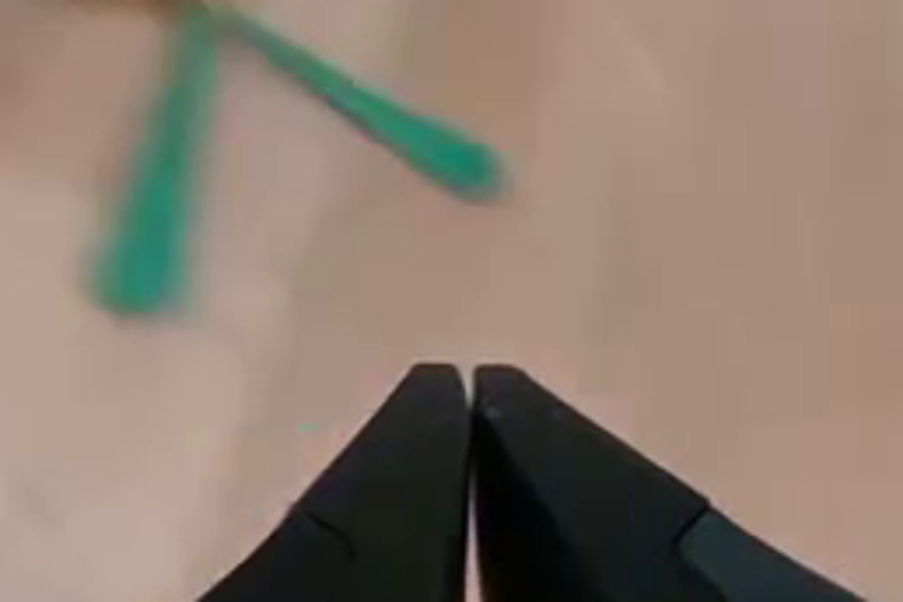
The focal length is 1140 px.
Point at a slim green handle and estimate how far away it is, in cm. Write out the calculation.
Location: (418, 138)
Edges: (263, 54), (498, 185)
Span in pixels = sqrt((498 - 263)^2 + (185 - 54)^2) = 269 px
Real span ≈ 8.1 cm
Distance = focal length * real span / span in pixels = 1140 * 8.1 / 269 = 34.3 cm
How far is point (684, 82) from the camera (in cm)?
35.5
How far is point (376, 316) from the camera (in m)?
0.30
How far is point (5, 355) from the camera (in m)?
0.28
